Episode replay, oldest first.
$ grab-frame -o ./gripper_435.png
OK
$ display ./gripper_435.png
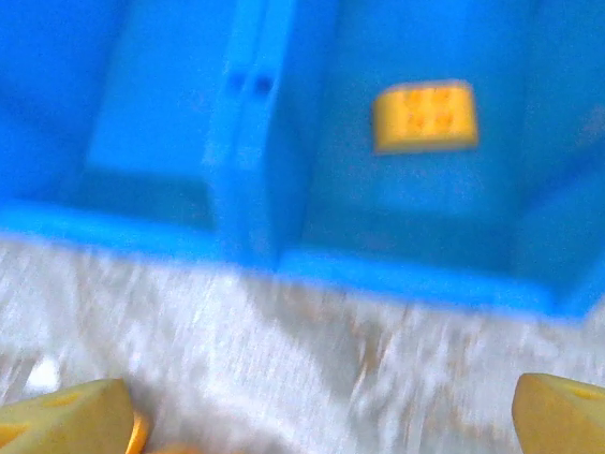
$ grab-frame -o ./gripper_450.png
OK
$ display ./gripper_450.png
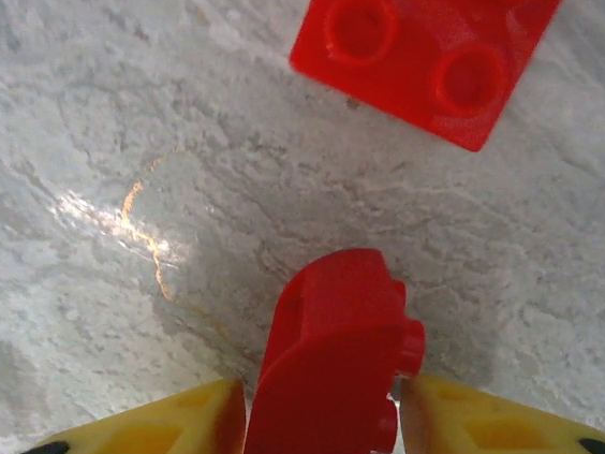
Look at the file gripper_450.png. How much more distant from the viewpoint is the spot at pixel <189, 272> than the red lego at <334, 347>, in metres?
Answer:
0.028 m
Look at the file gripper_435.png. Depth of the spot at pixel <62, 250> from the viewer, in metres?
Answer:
0.276 m
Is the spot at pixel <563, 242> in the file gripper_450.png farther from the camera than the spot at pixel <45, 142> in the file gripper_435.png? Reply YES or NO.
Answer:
NO
